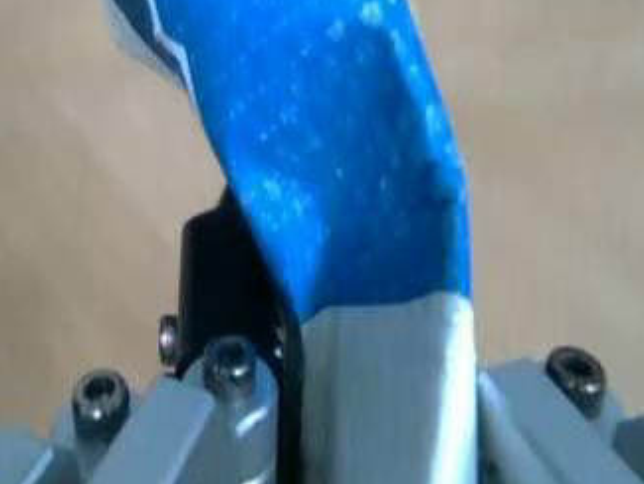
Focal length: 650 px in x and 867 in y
From the camera's point of view, which is nearer: the surface at (135,242) or the surface at (42,70)?
the surface at (135,242)
Measure the straight-line distance from the surface at (510,74) to the surface at (92,195).
about 27.0 centimetres
Relative to the camera, is the surface at (514,74) nearer than the surface at (72,310)? Write 1 for yes and 0 for no.
0
What's the spatial distance between the surface at (135,242) and the surface at (514,74)?
about 24.9 centimetres
For this image, determine the depth of the surface at (92,195).
about 38.3 centimetres
What's the z-distance of the surface at (42,64) from the camera?
about 43.2 centimetres
From where this photo was taken, how far away is the surface at (510,74)?
about 42.2 centimetres
